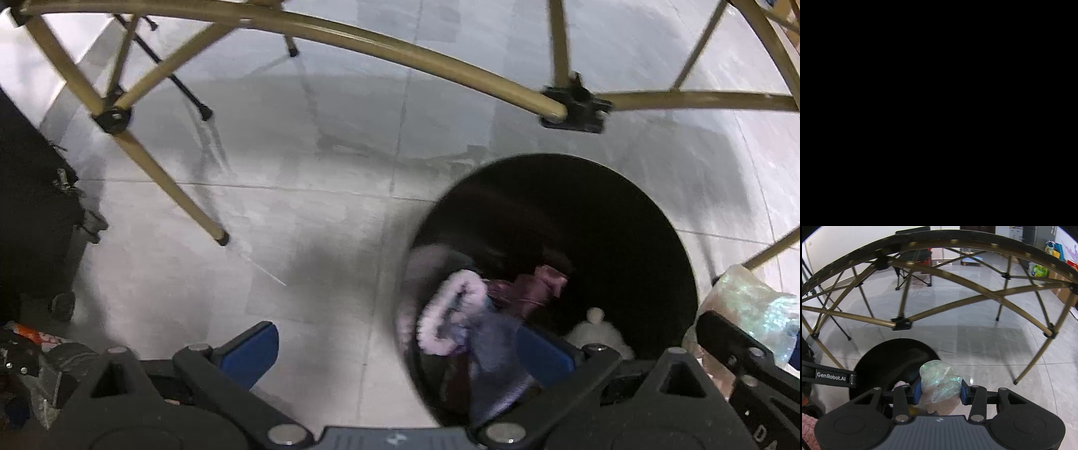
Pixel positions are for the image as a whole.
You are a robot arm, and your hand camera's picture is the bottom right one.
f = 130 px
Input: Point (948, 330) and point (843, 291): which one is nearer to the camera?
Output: point (843, 291)
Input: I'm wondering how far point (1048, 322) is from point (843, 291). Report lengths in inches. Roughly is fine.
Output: 21 in
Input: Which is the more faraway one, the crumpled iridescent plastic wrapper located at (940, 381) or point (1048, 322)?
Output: point (1048, 322)
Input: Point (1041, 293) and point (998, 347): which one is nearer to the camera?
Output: point (998, 347)
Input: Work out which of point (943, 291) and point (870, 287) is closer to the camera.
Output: point (943, 291)
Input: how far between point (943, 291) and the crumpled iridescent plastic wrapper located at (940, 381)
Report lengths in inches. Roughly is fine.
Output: 40 in
